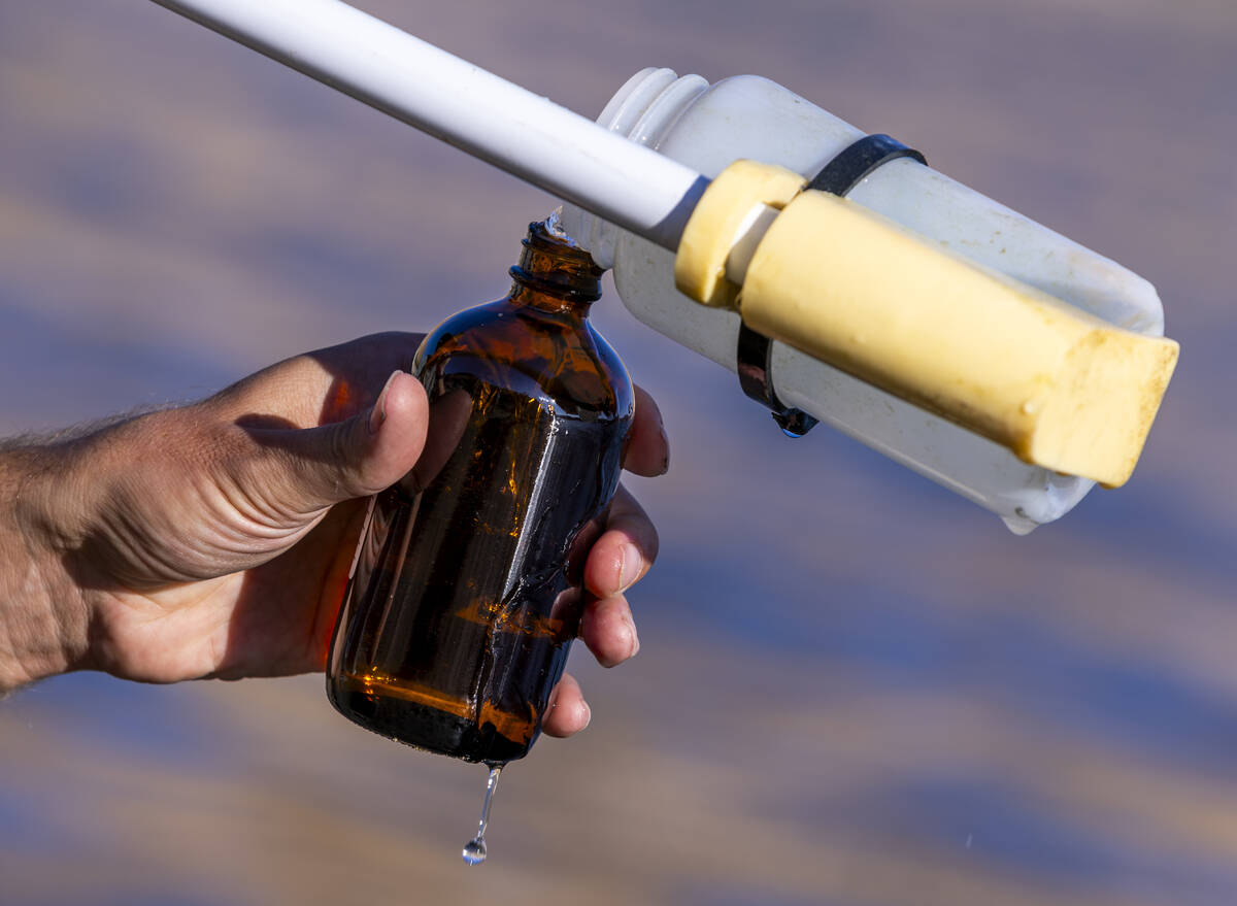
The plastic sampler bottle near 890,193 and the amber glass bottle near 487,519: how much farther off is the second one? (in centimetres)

13.0

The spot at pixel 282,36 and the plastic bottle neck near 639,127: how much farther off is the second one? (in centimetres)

7.4

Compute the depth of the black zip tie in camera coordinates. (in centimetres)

45.1

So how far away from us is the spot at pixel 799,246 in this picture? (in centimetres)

38.3

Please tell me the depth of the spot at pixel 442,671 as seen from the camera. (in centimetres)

58.4

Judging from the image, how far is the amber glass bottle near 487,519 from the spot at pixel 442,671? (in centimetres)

4.8

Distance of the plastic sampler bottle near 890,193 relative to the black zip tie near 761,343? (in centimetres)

4.6

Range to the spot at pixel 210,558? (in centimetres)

65.0

